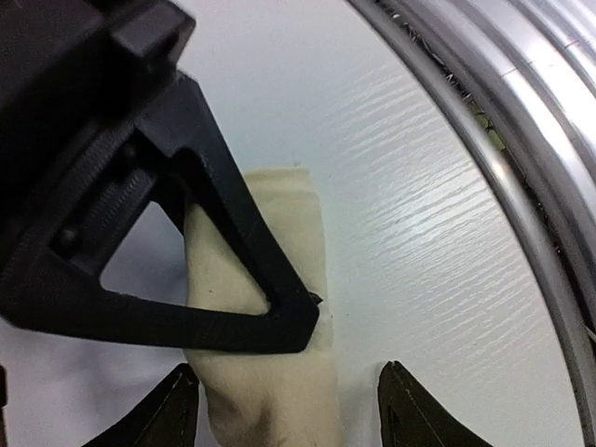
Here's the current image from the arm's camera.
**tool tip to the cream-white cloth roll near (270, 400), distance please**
roughly 1.9 cm

